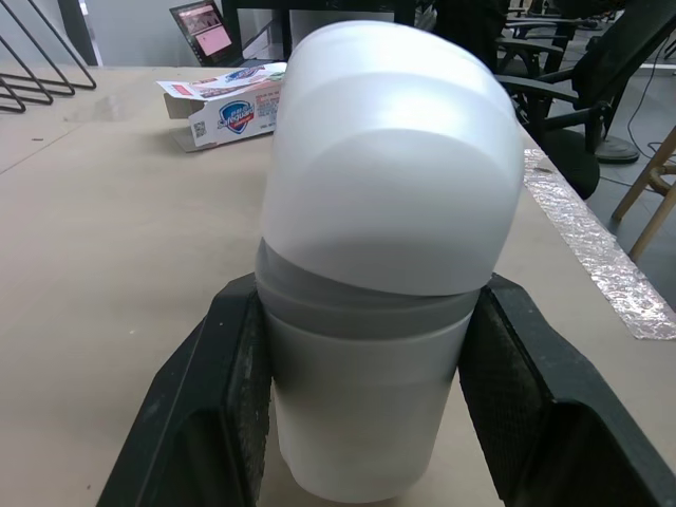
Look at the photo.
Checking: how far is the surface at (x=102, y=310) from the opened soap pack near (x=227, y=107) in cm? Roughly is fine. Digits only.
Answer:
19
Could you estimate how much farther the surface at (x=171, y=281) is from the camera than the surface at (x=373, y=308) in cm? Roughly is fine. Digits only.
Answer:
12
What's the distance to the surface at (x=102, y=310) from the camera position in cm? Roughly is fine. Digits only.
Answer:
17
